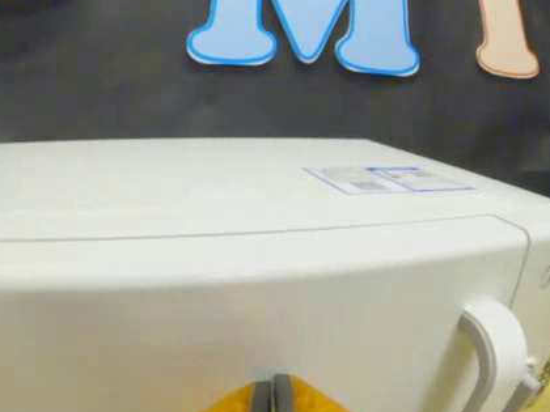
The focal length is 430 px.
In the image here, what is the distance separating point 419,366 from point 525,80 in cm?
76.9

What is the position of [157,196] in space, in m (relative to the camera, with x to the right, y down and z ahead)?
(-0.054, -0.005, 0.186)

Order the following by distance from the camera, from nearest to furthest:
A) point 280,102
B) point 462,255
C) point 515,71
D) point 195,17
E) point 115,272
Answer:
point 115,272, point 462,255, point 195,17, point 280,102, point 515,71

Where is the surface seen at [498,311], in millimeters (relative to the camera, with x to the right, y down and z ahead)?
(97, 53, 159)

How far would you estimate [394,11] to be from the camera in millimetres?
567

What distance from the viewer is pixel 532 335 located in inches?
7.76

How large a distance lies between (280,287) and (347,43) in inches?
20.66

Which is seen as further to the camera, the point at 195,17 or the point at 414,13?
the point at 414,13

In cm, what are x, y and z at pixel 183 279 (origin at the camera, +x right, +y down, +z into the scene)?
(-2.7, 2.5, 12.0)

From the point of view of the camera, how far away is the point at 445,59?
61.9 cm

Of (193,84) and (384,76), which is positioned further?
(384,76)

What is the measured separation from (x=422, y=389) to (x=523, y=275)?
0.077 m

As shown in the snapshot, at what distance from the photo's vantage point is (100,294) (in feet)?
0.370

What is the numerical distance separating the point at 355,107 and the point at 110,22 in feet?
1.174

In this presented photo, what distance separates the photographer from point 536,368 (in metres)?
0.217

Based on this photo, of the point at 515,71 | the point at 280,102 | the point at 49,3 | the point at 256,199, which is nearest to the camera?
the point at 256,199

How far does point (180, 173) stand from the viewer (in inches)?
9.35

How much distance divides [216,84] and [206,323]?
17.28 inches

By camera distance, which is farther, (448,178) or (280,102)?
(280,102)

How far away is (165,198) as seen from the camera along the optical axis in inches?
7.26

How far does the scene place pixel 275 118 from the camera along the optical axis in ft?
1.779

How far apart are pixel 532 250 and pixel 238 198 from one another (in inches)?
5.54

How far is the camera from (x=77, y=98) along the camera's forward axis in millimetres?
442
